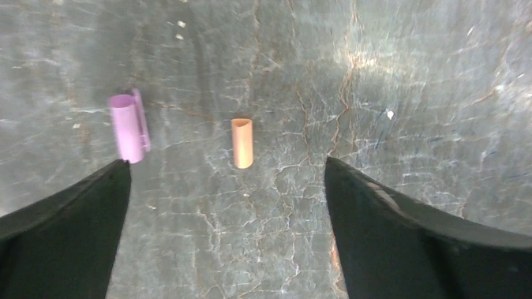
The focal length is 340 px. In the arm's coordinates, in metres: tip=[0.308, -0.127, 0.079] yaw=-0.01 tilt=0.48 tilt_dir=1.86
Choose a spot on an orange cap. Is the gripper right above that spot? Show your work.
Orange cap: pixel (241, 124)
Spot straight below the gripper: (244, 108)
Gap right in the image ≈ -0.002 m
Gap up in the image ≈ -0.010 m
Image right, in the arm's axes = (cos(yaw), sin(yaw)) = (cos(-0.01), sin(-0.01)) = (1.000, -0.010)
Image up, in the arm's axes = (-sin(yaw), cos(yaw)) = (0.010, 1.000)
Move = gap right × image right + gap up × image up = -0.002 × (1.000, -0.010) + (-0.010) × (0.010, 1.000) = (-0.002, -0.010) m
Target = tip + move = (0.308, -0.127) + (-0.002, -0.010) = (0.306, -0.137) m
Distance to move = √((-0.002)² + (-0.010)²) = 0.010 m
Lined up (within 0.02 m)? 0.010 < 0.02, so yes
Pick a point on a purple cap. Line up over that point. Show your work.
Purple cap: pixel (129, 121)
Spot straight below the gripper: (244, 108)
Gap right in the image ≈ -0.066 m
Gap up in the image ≈ -0.003 m
Image right, in the arm's axes = (cos(yaw), sin(yaw)) = (cos(-0.01), sin(-0.01)) = (1.000, -0.010)
Image up, in the arm's axes = (-sin(yaw), cos(yaw)) = (0.010, 1.000)
Move = gap right × image right + gap up × image up = -0.066 × (1.000, -0.010) + (-0.003) × (0.010, 1.000) = (-0.066, -0.002) m
Target = tip + move = (0.308, -0.127) + (-0.066, -0.002) = (0.242, -0.129) m
Distance to move = √((-0.066)² + (-0.002)²) = 0.066 m
Lined up already (within 0.02 m)? 0.066 ≥ 0.02, so no
